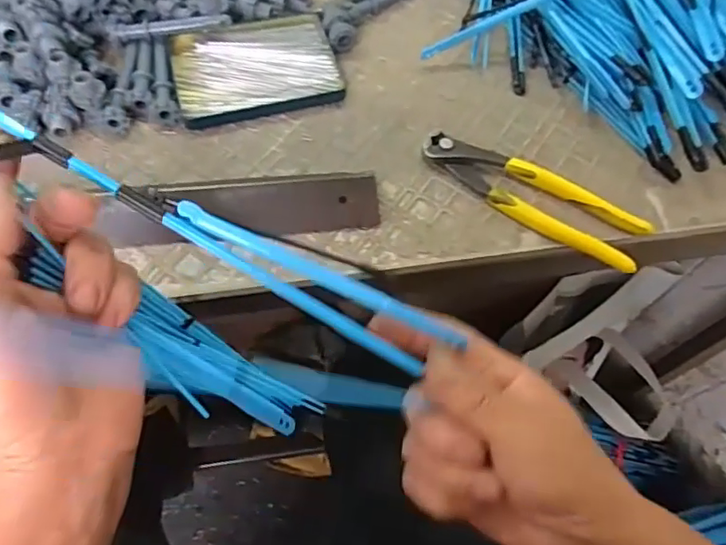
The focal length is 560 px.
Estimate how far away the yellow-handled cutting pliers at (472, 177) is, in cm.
40.4
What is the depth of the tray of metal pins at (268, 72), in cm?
46.0
